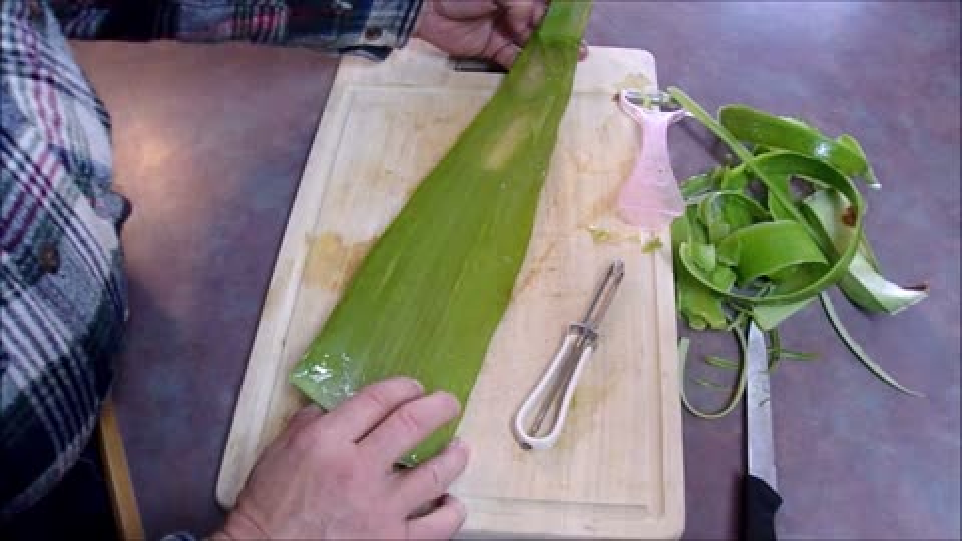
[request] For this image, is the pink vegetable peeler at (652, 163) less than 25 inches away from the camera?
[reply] no
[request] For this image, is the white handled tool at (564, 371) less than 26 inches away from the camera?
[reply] no
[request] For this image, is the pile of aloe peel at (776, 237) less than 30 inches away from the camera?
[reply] no
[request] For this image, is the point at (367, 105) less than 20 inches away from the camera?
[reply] no
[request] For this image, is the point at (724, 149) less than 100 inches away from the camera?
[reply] yes
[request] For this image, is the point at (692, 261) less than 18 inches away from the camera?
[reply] no
